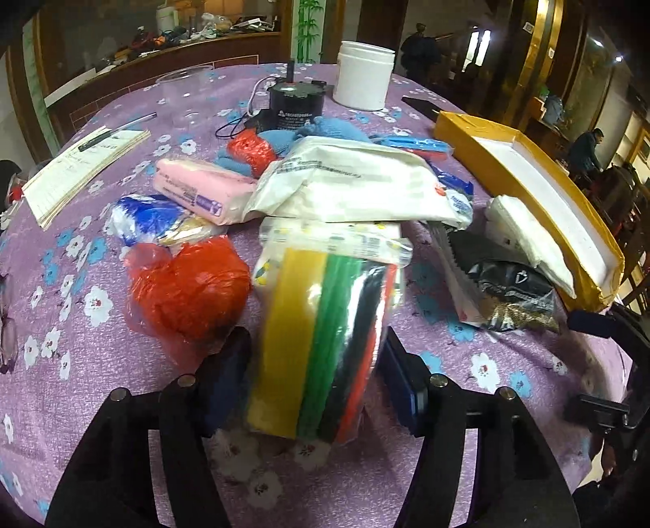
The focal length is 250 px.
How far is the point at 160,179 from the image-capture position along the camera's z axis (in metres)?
0.140

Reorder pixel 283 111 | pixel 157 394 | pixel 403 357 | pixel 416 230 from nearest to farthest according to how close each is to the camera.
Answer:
pixel 157 394 → pixel 403 357 → pixel 416 230 → pixel 283 111

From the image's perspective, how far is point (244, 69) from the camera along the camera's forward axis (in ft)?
1.390

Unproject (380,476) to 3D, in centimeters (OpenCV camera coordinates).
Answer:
(3.3, 10.1, 8.5)

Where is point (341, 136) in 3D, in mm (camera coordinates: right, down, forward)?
(18, -79, 138)

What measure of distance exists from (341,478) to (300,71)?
2.150 ft

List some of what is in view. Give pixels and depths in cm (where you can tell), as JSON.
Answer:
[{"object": "foam pack", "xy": [325, 337], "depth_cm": 9.3}, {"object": "white bag", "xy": [349, 182], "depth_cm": 12.5}, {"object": "table", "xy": [81, 325]}]

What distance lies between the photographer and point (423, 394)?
6.7cm

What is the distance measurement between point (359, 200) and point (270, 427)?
0.384ft

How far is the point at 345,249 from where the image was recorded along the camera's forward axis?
0.124 meters

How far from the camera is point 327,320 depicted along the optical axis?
0.310ft

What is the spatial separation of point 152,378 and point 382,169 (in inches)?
6.52

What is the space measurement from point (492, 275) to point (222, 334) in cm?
14.0

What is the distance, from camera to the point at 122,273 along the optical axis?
136 mm

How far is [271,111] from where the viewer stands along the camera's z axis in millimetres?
227

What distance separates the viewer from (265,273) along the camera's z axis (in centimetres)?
12.1

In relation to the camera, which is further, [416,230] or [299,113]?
[299,113]

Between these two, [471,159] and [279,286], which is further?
[471,159]
